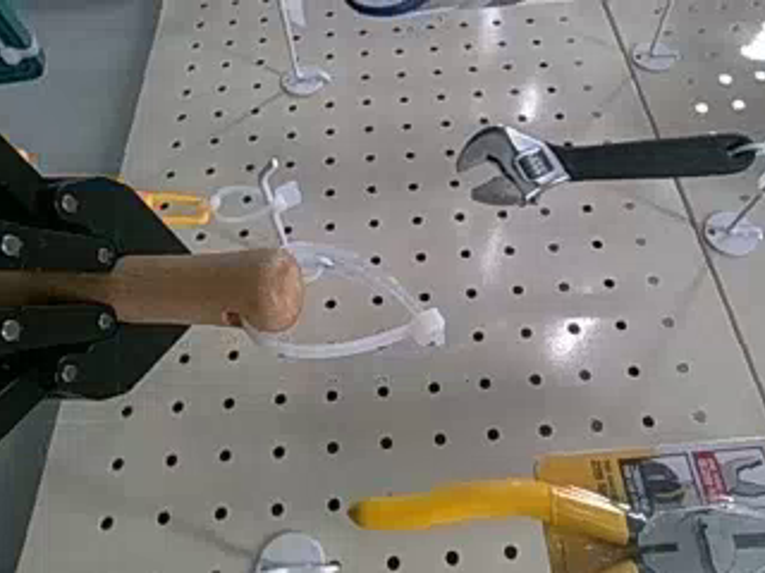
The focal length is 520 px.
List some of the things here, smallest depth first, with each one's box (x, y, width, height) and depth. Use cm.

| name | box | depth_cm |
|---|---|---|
| black adjustable wrench | [457, 127, 298, 78] | 25.2 |
| white zip tie | [0, 36, 41, 31] | 28.3 |
| white pegboard hook | [631, 0, 50, 72] | 42.2 |

